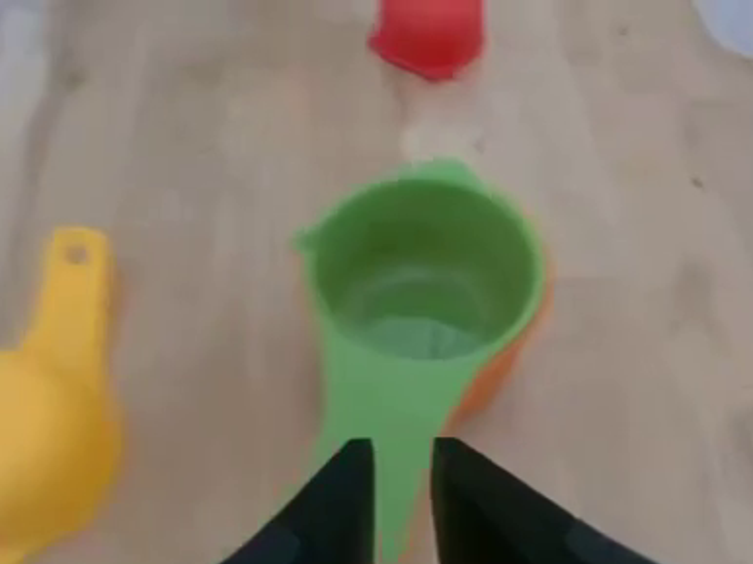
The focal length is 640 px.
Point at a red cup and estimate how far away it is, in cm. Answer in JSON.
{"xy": [428, 32], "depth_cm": 31.7}
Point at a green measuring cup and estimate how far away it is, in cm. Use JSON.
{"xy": [428, 280], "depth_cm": 24.9}
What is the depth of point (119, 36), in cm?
36.3
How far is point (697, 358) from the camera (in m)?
0.242
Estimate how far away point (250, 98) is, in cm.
33.1
